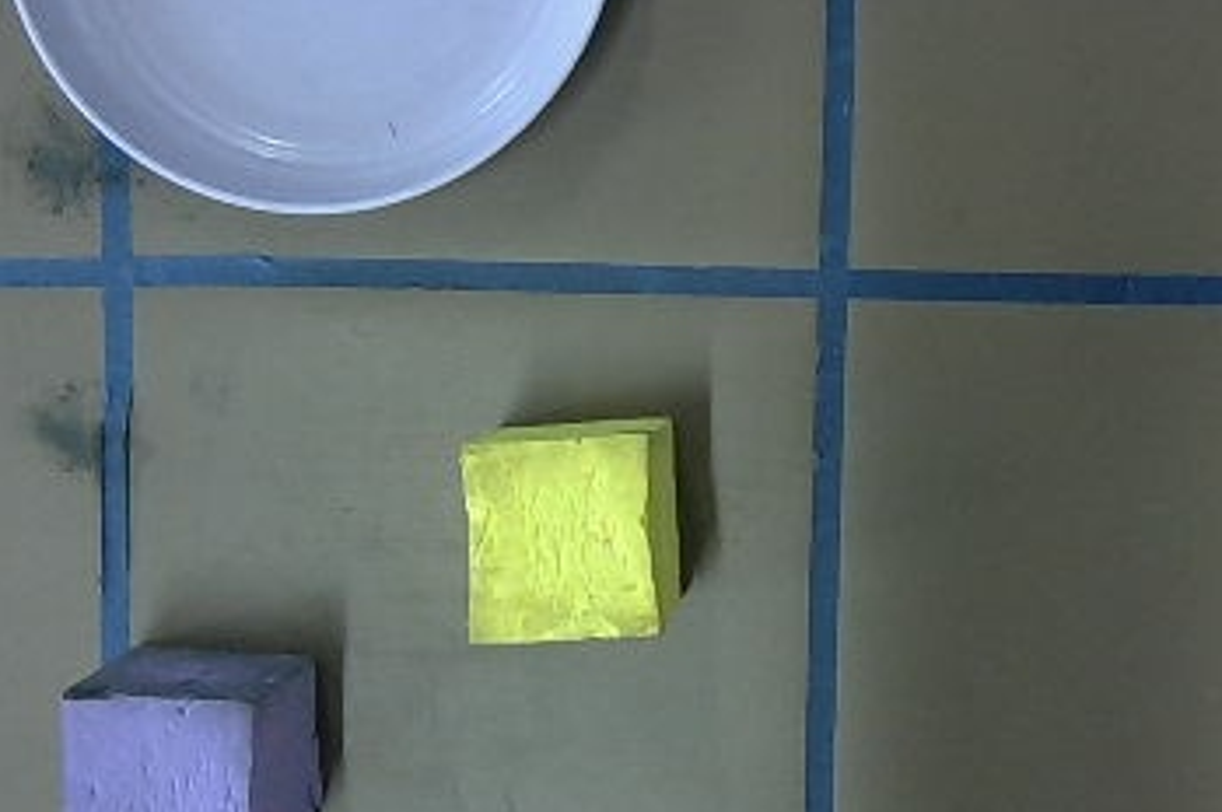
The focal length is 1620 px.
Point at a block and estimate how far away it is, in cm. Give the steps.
Pixel: (194, 750)
Edge pixels: (64, 768), (316, 768)
Span in the image = 316 - 64 = 252 px
Actual span ~ 7.7 cm
Distance from the camera = focal length * actual span / span in the image = 1620 * 7.7 / 252 = 49.5 cm
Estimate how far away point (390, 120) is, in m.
0.536
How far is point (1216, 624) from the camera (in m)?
0.543
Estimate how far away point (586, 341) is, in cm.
54.3
